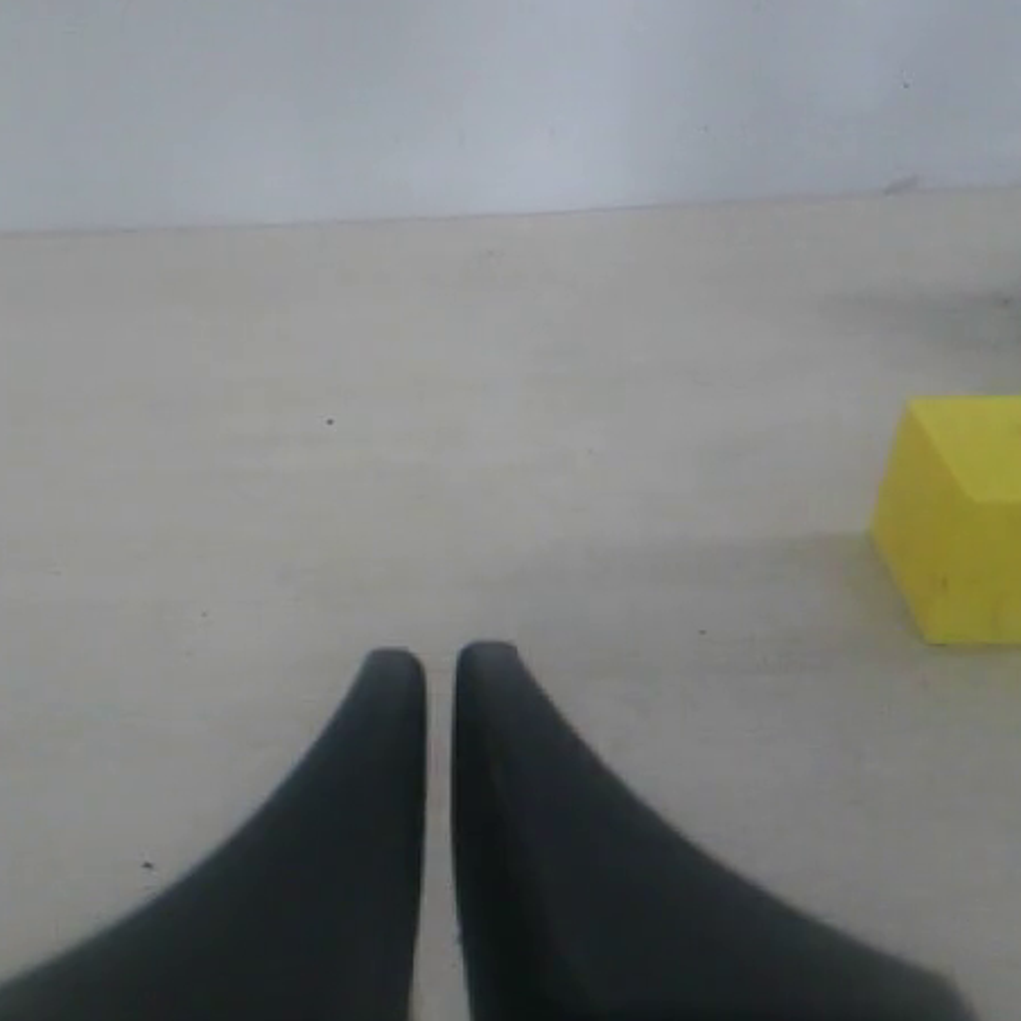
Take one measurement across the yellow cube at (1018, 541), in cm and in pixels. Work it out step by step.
True size ≈ 8.5 cm
Opposite edges: (1018, 396), (1018, 644)
Size in pixels = 644 - 396 = 248 px
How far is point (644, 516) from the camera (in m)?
0.432
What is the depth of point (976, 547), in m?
0.350
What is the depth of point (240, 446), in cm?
47.5
